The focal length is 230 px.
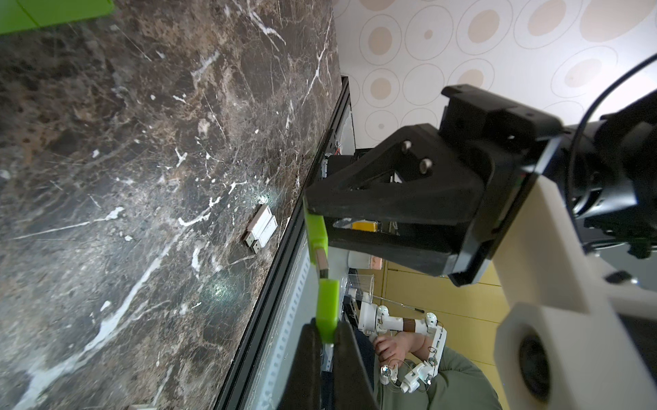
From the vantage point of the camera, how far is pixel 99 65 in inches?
5.07

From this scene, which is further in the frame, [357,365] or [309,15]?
[309,15]

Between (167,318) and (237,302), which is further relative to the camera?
(237,302)

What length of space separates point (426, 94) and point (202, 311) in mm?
690

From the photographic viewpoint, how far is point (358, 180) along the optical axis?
0.440ft

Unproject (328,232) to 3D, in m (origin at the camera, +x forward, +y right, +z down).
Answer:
(0.134, 0.002, 0.015)

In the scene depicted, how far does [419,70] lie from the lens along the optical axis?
0.597 meters

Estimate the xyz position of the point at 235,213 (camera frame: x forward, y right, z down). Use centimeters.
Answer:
(24.5, -9.5, 0.8)

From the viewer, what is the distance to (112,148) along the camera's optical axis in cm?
13.7

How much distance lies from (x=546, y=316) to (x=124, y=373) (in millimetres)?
228

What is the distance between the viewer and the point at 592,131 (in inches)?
5.03

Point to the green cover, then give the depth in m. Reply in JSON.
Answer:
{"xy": [327, 305], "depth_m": 0.089}

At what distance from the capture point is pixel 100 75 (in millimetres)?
130

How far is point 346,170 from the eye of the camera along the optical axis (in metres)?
0.134

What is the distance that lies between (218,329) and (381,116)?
0.672 meters

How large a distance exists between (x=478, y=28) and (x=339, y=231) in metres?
0.631

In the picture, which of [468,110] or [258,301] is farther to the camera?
[258,301]

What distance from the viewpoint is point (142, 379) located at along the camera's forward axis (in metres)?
0.163
